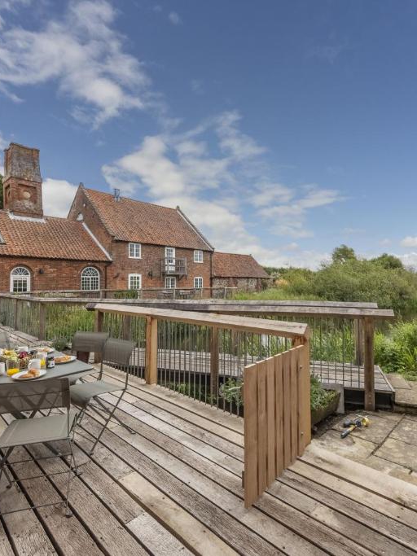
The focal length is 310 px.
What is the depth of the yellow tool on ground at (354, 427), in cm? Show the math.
Edges: (340, 435), (370, 420)
Physical size ~ 44.8 cm
Apparent size = sqrt((370 - 340)**2 + (435 - 420)**2) = 34 px
Distance = focal length * physical size / apparent size = 310 * 44.8 / 34 = 408.5 cm
